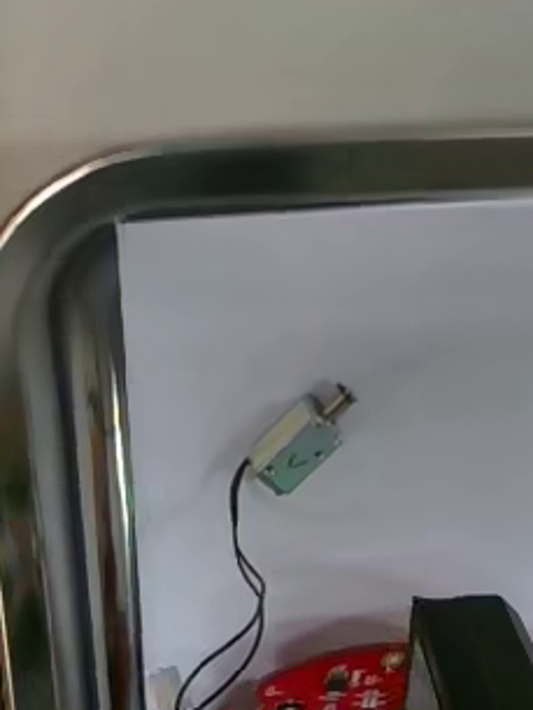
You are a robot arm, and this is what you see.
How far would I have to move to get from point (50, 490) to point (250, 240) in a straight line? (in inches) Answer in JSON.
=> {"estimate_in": 3}
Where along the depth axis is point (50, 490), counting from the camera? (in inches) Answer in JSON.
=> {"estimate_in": 8}
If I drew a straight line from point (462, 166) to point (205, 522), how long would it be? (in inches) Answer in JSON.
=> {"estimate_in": 4}
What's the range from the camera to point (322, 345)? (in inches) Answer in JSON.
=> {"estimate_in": 9}
